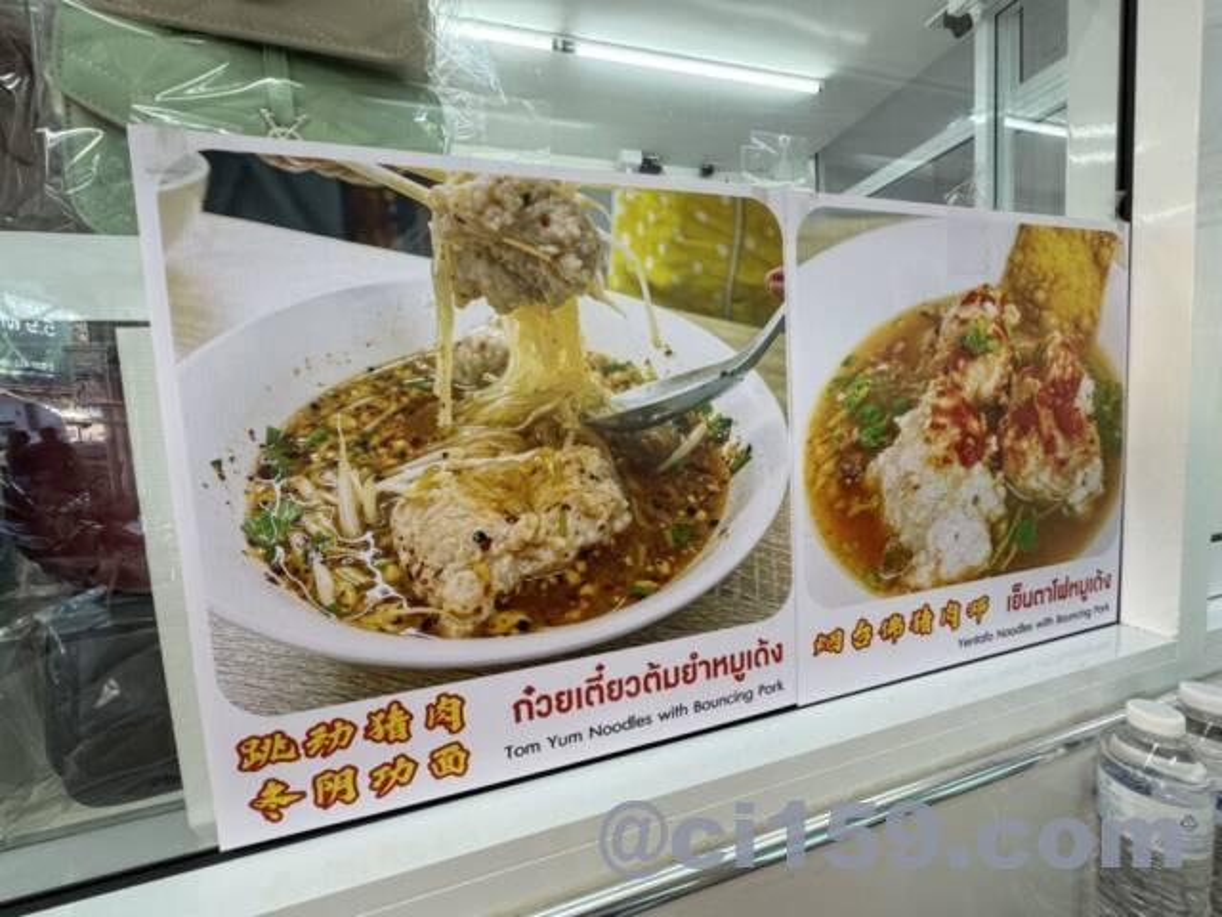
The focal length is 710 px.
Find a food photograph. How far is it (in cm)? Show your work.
Position in the image: (468, 417)
Edge pixels: (182, 400), (783, 434)
Size in the image = sqrt((783 - 182)^2 + (434 - 400)^2) = 602 px
True size ≈ 30.0 cm
Depth = focal length * true size / size in the image = 710 * 30.0 / 602 = 35.4 cm
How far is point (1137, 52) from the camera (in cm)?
53.3
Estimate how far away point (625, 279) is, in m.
0.386
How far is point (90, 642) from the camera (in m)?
0.345
